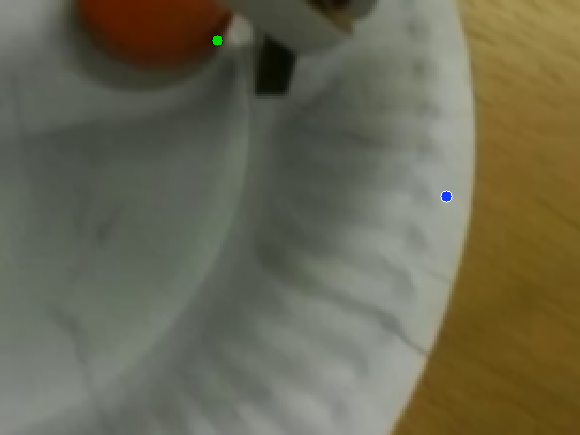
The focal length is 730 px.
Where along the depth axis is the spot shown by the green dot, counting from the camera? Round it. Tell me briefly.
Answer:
The camera is 16 cm from the spot shown by the green dot.
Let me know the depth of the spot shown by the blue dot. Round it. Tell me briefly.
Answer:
Depth: 17 cm.
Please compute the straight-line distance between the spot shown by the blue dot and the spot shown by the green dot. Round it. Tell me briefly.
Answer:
Around 6 cm.
